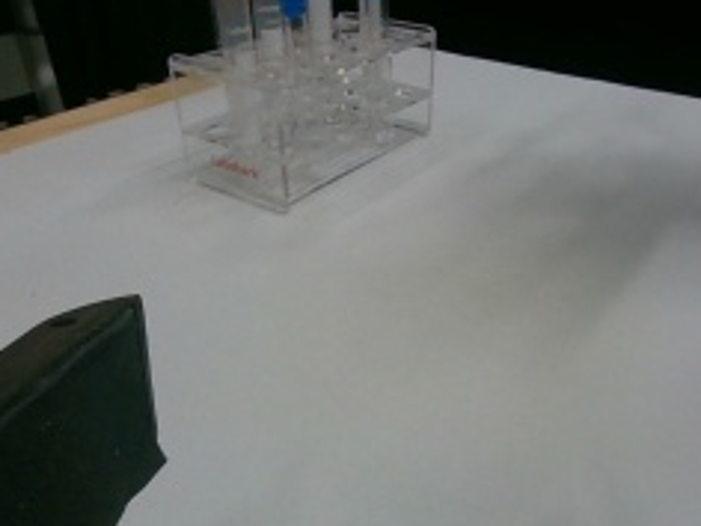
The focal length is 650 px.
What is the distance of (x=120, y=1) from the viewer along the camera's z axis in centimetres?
236.6

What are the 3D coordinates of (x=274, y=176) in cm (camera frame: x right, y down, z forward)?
(-4.1, -4.8, 37.3)

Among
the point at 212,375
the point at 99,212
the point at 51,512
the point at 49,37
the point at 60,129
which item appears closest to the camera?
the point at 51,512

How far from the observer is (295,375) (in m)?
0.254

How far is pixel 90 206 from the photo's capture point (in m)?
0.382

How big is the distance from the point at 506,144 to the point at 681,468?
295mm

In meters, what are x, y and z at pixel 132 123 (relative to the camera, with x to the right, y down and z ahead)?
(-0.159, -0.102, 0.497)

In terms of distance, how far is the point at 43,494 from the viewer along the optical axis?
0.219 ft

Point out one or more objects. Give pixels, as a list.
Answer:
- clear plastic rack [301,105]

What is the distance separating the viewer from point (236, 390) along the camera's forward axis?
0.248 meters

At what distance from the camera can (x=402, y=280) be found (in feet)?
1.016

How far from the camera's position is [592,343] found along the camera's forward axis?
10.41 inches

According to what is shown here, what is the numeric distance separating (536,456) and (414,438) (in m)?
0.043

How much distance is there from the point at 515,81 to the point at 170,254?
0.375 meters

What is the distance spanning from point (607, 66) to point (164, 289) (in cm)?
85.1

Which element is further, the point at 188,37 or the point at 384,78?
the point at 188,37

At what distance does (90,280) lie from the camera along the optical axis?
316mm

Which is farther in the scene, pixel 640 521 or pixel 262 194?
pixel 262 194
